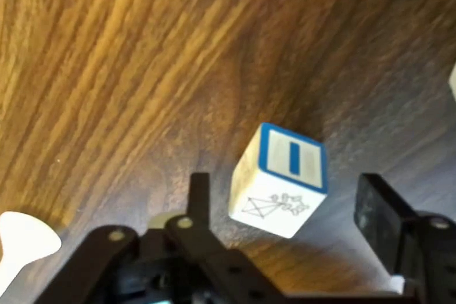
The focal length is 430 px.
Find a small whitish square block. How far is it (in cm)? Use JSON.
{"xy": [280, 179], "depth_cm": 15.1}
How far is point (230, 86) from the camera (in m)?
0.169
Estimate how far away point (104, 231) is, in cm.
11.5
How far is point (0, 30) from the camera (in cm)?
17.2
